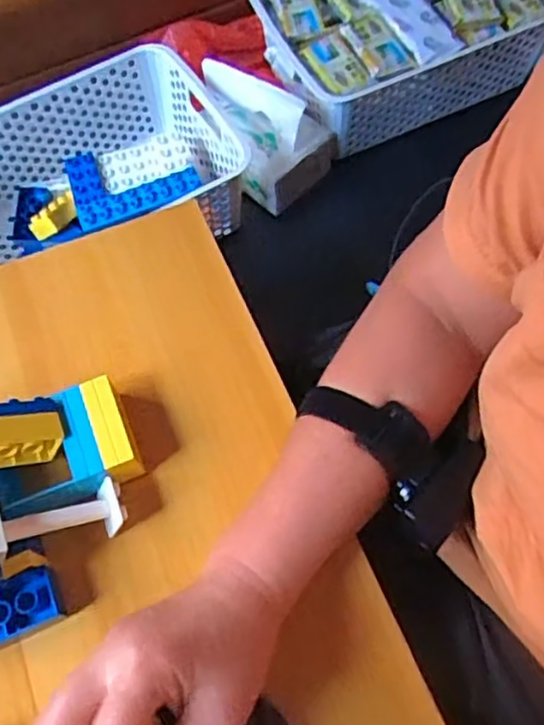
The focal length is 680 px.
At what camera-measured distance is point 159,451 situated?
1.516 ft

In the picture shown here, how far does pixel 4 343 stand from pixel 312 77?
17.31 inches

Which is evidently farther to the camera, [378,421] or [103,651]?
[378,421]

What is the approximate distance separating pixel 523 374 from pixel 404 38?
56.2 centimetres

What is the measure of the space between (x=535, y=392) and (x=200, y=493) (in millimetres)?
227

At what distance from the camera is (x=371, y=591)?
0.425m

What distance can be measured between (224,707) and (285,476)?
0.127 m

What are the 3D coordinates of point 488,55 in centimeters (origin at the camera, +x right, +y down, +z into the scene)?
(24.1, -34.2, 75.1)

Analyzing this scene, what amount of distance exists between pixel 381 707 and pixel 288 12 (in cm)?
69.4

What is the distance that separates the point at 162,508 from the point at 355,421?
0.141 metres

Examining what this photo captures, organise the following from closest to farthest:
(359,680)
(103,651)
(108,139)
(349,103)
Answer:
(103,651), (359,680), (349,103), (108,139)

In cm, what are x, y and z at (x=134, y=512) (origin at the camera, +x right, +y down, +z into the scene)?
(-9.0, 9.8, 44.8)

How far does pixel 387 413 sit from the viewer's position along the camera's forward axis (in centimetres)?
41.0

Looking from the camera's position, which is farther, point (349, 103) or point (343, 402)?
point (349, 103)

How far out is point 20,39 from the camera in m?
0.747

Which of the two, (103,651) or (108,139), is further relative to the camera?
(108,139)

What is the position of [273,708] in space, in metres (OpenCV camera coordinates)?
(0.001, 0.197, 0.387)

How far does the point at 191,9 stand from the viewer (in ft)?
2.723

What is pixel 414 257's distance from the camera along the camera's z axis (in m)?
0.445

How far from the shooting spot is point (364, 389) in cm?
41.9

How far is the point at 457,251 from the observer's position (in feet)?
1.261

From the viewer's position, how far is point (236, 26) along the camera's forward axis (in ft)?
2.750

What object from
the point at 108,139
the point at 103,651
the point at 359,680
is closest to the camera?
the point at 103,651
